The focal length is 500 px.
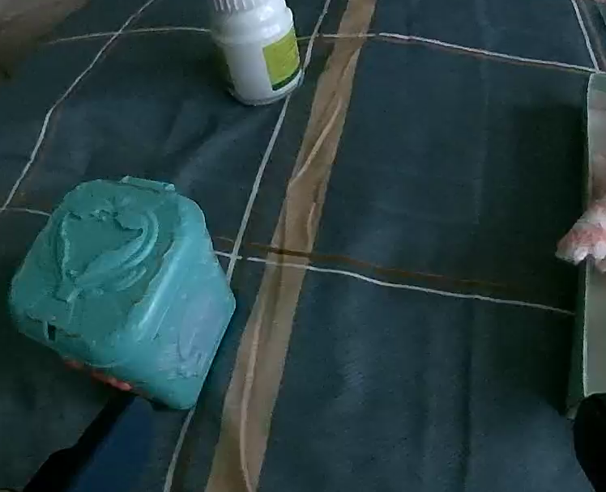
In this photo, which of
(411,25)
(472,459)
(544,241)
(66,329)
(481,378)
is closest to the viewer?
(66,329)

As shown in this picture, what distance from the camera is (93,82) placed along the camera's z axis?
0.396 meters

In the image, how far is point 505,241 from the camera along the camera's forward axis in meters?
0.257

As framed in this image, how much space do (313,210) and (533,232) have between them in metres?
0.127

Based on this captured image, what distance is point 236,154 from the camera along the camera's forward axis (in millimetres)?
324

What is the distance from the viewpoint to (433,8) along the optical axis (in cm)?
39.6

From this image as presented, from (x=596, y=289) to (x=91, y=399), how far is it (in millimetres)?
275

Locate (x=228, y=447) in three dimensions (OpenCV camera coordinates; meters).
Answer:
(-0.037, 0.093, 0.217)

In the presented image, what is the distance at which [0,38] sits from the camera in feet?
2.236

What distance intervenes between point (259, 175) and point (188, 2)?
27.7 cm

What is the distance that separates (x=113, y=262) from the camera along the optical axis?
18.7 centimetres

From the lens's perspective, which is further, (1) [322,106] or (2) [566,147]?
(1) [322,106]

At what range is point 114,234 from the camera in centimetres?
19.4

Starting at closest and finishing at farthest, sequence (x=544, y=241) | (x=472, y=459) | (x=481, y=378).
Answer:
1. (x=472, y=459)
2. (x=481, y=378)
3. (x=544, y=241)

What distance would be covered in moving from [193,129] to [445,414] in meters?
0.254

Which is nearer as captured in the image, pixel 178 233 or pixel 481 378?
pixel 178 233

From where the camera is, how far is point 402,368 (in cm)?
22.7

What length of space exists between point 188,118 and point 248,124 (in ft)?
0.161

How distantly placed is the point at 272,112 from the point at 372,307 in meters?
0.169

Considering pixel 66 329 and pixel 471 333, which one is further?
pixel 471 333

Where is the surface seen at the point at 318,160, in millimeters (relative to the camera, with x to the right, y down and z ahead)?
(10, -54, 312)

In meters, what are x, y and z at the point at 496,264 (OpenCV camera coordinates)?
(0.102, 0.010, 0.251)

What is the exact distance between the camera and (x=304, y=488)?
0.200m
